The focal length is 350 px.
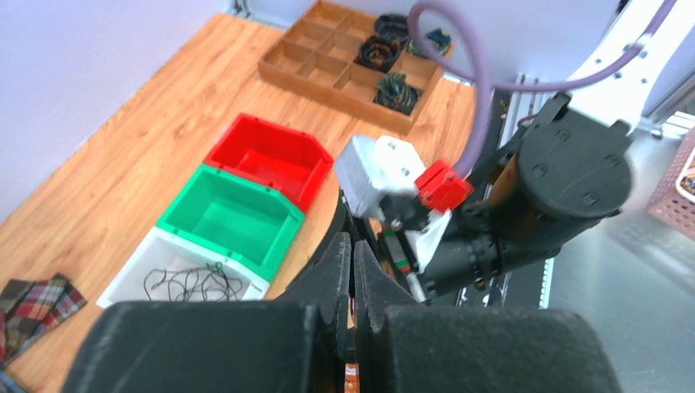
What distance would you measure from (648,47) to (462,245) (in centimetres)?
20.3

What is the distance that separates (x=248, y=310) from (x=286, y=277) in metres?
0.541

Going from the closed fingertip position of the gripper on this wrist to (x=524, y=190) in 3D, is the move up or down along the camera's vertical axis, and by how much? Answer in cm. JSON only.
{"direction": "up", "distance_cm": 2.4}

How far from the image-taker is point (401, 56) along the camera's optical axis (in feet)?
2.477

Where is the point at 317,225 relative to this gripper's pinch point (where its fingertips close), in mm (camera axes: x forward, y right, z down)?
(453, -61, 25)

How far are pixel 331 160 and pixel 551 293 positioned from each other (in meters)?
0.421

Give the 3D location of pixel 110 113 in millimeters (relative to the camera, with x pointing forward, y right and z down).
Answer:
(703, -489, -174)

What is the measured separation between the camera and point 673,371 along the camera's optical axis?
0.502 m

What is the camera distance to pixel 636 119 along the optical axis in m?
0.248

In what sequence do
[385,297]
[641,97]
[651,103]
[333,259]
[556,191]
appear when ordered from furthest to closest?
[651,103]
[641,97]
[556,191]
[333,259]
[385,297]

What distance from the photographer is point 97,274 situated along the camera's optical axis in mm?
546

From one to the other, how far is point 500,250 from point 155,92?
769mm

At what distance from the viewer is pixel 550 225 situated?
7.57 inches

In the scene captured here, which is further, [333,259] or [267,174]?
[267,174]

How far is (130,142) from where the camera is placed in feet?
2.212

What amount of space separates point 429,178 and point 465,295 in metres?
0.416

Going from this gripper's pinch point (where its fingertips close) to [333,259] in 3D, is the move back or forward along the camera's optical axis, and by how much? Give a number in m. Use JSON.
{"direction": "back", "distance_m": 0.037}

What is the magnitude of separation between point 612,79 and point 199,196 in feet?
1.797

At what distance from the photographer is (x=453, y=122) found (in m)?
0.730

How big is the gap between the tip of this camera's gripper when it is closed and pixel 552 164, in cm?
12.1

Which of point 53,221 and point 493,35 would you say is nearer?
point 53,221

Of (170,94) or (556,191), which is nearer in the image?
(556,191)

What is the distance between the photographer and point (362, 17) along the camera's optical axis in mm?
831

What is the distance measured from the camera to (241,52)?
2.669 ft

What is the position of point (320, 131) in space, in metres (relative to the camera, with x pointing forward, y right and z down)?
(0.704, -0.067, -0.137)

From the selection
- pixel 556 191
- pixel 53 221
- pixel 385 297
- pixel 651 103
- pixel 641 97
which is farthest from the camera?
pixel 651 103

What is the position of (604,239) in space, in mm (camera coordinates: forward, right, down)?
(605, 433, 68)
